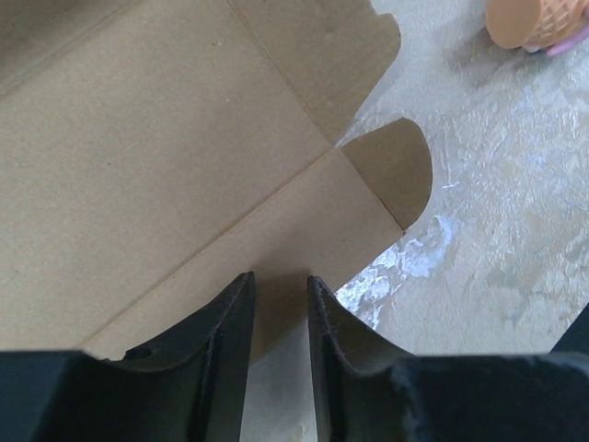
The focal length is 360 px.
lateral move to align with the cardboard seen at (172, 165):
left: 4.3 cm
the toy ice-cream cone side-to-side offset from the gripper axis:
right: 9.9 cm
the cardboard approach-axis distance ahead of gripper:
3.3 cm
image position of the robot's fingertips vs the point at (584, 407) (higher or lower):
higher
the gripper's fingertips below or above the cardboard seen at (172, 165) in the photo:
below
